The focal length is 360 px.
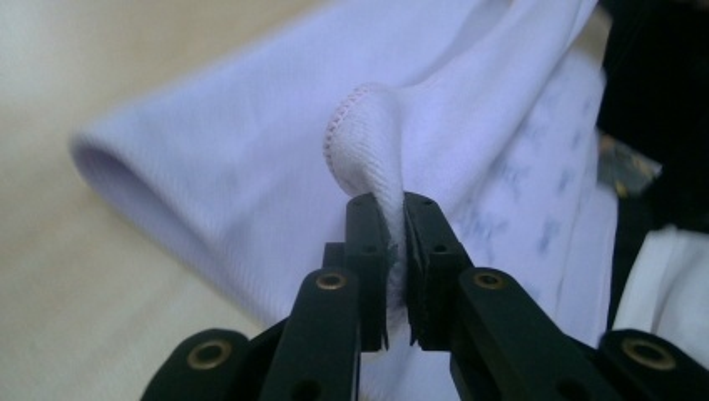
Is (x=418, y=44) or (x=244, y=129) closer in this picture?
(x=244, y=129)

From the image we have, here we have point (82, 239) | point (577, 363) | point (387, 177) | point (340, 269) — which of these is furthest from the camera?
point (82, 239)

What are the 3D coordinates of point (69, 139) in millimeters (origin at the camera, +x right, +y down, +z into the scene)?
(-136, -29, 172)

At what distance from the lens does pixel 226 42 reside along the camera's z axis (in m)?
0.241

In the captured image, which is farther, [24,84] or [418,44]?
[418,44]

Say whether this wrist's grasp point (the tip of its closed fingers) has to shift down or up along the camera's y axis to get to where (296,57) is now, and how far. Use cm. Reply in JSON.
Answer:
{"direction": "up", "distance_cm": 9.5}

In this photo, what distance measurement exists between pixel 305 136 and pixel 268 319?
98 millimetres

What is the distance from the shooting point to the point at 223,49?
0.776 ft

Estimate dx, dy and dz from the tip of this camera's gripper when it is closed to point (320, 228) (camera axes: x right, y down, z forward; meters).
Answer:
(-0.027, 0.006, 0.068)

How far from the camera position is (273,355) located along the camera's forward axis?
6.5cm

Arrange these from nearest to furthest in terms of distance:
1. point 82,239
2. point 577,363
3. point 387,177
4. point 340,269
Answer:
point 577,363 → point 340,269 → point 387,177 → point 82,239

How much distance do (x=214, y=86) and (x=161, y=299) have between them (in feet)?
0.353

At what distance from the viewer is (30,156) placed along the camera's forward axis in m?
0.161

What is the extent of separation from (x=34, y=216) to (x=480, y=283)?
0.578 ft

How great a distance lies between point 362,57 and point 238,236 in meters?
0.154

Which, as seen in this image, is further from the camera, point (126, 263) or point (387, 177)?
point (126, 263)

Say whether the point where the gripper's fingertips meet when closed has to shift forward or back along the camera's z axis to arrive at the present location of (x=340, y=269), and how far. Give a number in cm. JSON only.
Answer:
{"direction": "back", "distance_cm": 3.9}

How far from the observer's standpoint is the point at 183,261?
165 mm

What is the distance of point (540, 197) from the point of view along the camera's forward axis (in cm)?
23.8

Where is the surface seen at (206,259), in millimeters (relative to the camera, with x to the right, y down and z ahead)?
(-67, 27, 163)

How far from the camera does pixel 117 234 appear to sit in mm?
161

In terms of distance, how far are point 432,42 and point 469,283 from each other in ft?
0.874

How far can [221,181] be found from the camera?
165 mm

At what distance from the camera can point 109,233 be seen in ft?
0.525

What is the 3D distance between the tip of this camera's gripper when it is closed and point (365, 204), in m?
0.014

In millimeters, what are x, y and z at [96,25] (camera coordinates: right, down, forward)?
(-151, -103, 211)

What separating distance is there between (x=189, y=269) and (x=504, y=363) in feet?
0.490
